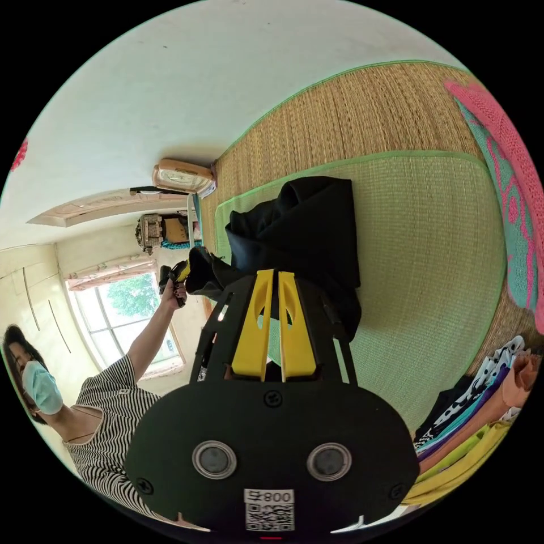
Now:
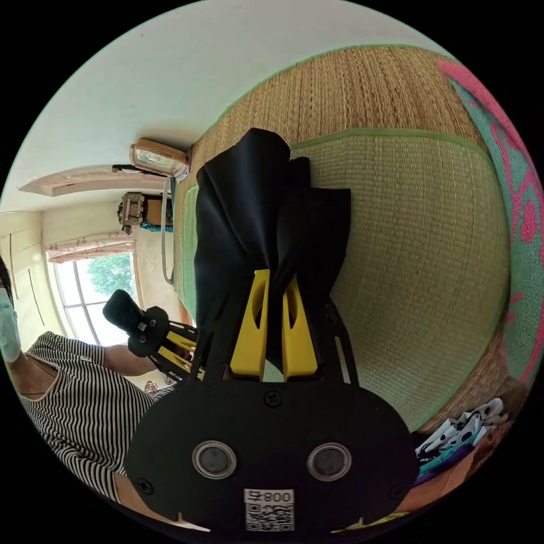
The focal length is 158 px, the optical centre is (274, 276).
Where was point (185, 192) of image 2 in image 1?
[214, 207]
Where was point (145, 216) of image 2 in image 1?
[165, 235]
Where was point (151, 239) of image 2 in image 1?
[172, 257]
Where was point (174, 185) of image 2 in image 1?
[198, 201]
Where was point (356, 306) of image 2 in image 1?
[411, 284]
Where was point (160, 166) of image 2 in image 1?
[183, 184]
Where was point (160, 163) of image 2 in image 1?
[182, 181]
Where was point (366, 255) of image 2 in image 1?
[414, 246]
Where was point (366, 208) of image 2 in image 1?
[410, 213]
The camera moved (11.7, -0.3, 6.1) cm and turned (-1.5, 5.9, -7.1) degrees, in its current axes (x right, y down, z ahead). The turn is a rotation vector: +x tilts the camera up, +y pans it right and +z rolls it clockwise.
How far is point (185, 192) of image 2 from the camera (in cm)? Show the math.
Match in image 1: (214, 207)
Lens distortion: too large to triangulate
Estimated depth ≈ 74.5 cm
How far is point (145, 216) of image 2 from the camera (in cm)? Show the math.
Match in image 1: (165, 235)
Lens distortion: too large to triangulate
Estimated depth ≈ 179.7 cm
